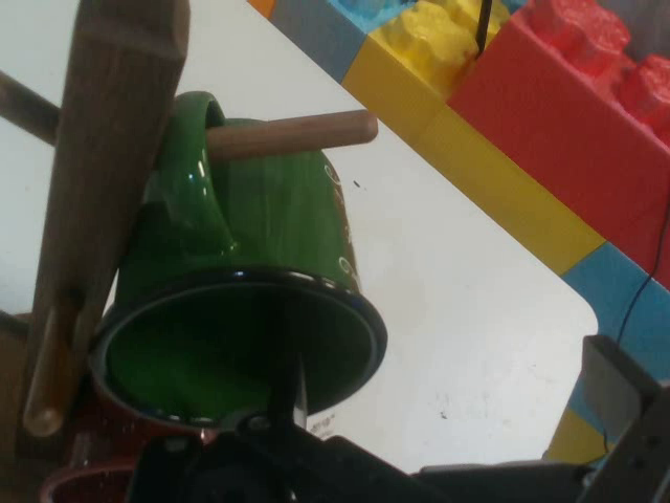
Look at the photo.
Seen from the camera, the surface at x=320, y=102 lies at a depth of 63.6 cm.
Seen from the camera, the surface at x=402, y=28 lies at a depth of 90.8 cm.
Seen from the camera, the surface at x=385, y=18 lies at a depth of 95.7 cm.
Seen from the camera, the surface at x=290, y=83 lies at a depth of 63.2 cm.
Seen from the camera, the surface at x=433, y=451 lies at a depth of 47.7 cm.
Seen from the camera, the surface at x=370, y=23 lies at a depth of 93.2 cm.
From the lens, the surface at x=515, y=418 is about 52.5 cm away.
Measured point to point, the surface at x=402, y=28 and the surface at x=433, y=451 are 63.6 cm apart.
